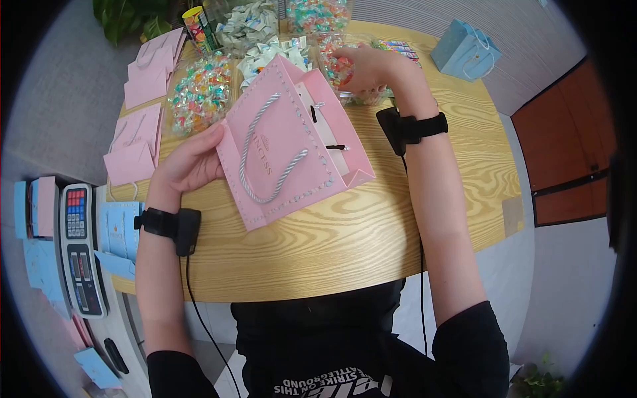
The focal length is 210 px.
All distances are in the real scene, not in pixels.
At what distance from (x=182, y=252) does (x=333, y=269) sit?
222 mm

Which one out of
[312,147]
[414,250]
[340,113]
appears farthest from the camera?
[414,250]

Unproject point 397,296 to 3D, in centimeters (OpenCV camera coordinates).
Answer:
(20.5, 22.7, 41.7)

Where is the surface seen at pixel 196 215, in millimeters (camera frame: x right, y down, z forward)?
(-161, 21, 257)

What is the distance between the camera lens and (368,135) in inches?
12.57

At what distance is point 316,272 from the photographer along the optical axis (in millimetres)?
285

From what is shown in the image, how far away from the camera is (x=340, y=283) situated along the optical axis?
28.3 cm

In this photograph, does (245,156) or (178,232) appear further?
(178,232)

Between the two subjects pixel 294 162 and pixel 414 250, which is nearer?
pixel 294 162

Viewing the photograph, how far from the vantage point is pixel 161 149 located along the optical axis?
296mm

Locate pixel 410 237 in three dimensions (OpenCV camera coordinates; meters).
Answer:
(0.160, 0.059, 0.298)

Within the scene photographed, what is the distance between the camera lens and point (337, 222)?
0.972 feet

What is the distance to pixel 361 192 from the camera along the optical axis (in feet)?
1.00

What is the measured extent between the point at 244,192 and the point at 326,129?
119mm

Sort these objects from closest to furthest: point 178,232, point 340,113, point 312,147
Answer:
1. point 312,147
2. point 340,113
3. point 178,232

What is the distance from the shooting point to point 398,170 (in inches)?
12.33

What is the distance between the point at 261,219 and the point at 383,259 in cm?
19.3

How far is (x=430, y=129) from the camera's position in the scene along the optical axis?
0.663 ft

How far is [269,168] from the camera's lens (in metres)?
0.19

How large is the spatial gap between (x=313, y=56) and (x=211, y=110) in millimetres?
187

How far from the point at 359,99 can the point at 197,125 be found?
0.27 m

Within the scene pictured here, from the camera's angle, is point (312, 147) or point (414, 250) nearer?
point (312, 147)

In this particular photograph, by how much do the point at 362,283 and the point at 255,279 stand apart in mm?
160
